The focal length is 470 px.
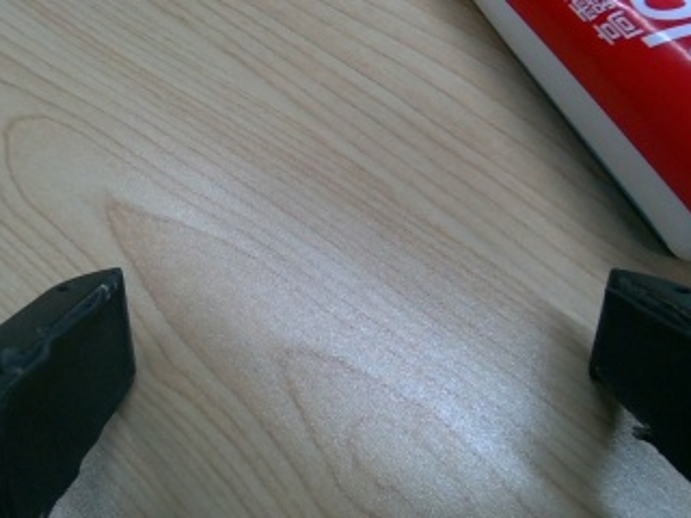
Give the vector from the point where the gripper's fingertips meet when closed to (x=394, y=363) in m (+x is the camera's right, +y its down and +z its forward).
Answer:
(0.008, 0.015, -0.015)

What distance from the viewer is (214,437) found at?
0.295 feet

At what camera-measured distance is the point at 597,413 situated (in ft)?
0.31

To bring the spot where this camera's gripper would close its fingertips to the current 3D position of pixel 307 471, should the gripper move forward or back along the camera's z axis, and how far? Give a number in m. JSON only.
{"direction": "back", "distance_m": 0.025}

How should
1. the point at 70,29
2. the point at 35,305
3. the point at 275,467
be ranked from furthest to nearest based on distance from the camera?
the point at 70,29, the point at 275,467, the point at 35,305

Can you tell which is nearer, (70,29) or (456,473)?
(456,473)

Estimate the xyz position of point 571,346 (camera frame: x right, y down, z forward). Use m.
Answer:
(0.048, 0.018, 0.102)

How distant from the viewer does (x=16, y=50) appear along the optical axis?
0.439 feet

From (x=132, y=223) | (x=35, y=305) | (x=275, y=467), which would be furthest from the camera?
(x=132, y=223)

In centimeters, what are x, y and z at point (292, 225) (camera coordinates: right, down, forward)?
(-1.3, -0.8, 11.2)

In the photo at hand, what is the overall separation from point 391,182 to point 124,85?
0.08 meters

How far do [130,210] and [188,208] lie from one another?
14 millimetres

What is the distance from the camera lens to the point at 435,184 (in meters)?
0.12

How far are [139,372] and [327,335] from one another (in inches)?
1.56

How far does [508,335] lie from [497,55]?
0.283ft

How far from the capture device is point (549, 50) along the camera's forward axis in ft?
0.38

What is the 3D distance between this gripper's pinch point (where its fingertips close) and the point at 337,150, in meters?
0.04

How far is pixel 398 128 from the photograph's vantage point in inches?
4.98

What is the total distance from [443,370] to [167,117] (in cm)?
9.6

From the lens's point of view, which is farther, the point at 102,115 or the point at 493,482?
the point at 102,115

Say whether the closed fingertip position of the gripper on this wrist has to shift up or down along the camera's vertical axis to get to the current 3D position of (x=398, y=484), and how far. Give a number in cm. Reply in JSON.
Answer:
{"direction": "down", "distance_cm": 3.6}

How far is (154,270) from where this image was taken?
0.10 metres

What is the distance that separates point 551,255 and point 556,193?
0.71 inches

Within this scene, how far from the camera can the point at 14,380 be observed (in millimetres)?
53

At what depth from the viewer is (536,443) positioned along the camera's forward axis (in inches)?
3.65

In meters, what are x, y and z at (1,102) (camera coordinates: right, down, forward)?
(-0.096, -0.044, 0.125)

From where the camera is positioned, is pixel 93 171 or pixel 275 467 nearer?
pixel 275 467
